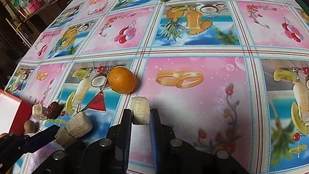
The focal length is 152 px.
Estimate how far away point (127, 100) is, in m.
0.172
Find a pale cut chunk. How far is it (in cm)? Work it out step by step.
Pixel: (140, 110)
Opposite edges: (140, 96), (140, 125)
Span in the image = 125 - 96 = 29 px
Real span ≈ 2.4 cm
Depth = focal length * real span / span in the image = 152 * 2.4 / 29 = 12.6 cm
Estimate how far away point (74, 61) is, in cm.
26.6
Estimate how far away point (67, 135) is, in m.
0.145
